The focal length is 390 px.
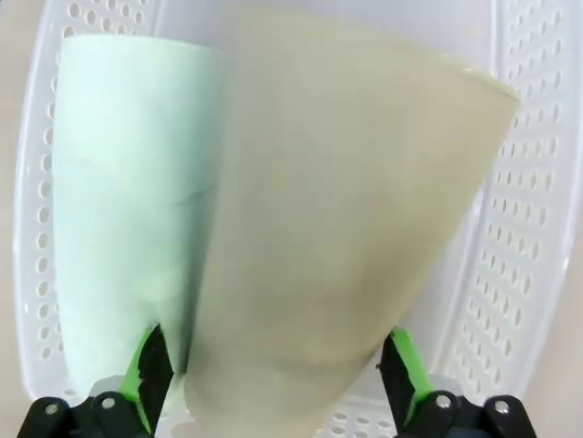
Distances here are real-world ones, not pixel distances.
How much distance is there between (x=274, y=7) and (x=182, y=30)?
0.182 ft

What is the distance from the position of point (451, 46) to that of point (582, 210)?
0.112m

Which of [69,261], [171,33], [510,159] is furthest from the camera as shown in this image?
[171,33]

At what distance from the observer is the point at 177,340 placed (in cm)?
14.6

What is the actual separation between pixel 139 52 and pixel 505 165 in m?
0.161

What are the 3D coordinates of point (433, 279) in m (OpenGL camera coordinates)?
(0.071, -0.030, -0.187)

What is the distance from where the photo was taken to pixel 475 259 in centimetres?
18.2

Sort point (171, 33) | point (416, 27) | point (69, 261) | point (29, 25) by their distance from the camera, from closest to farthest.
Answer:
point (69, 261) → point (416, 27) → point (171, 33) → point (29, 25)

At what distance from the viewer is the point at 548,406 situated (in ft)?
0.577

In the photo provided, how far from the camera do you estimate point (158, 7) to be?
0.206 meters

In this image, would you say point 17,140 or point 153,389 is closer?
point 153,389

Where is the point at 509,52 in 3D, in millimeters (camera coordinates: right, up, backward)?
(114, 86, -171)

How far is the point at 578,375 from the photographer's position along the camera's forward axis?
172mm

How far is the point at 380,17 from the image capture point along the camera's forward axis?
186 millimetres

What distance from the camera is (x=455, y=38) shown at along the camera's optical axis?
0.179m

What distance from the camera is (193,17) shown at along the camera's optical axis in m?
0.204

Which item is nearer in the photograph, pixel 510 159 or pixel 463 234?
pixel 510 159

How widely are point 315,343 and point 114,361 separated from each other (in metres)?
0.081

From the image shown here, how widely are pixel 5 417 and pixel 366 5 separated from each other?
41.6 centimetres

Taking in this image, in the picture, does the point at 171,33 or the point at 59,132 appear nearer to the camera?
the point at 59,132

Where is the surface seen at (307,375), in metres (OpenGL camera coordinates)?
(0.006, -0.061, -0.145)

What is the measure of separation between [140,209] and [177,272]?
0.027 metres

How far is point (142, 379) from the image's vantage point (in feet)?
0.327
